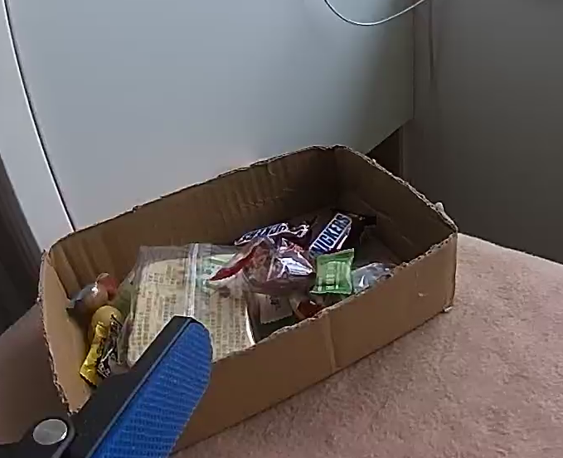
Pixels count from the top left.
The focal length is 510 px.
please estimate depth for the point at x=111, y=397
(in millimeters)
90 millimetres
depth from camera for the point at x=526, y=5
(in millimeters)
629 millimetres
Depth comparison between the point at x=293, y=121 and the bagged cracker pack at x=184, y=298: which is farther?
the point at x=293, y=121
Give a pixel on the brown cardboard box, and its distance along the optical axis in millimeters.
x=332, y=343, 292 millimetres
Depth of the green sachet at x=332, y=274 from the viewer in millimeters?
324 millimetres
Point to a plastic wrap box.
No plastic wrap box in view, so I can't say.
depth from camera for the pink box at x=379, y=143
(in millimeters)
No pink box in view, so I can't say.
